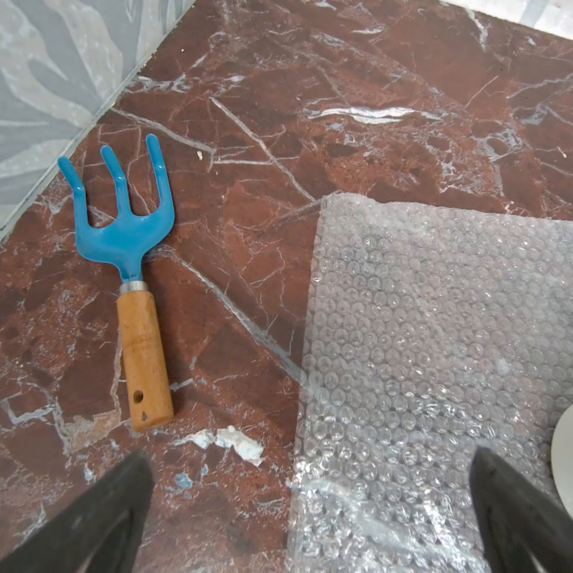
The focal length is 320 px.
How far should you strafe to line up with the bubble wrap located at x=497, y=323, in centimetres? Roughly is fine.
14 centimetres to the right

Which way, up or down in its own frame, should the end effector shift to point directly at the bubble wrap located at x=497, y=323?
down

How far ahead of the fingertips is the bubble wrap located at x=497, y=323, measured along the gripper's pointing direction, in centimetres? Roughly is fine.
13 centimetres

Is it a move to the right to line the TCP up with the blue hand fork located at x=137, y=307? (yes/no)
no

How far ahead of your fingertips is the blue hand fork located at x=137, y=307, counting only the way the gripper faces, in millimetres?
114 millimetres

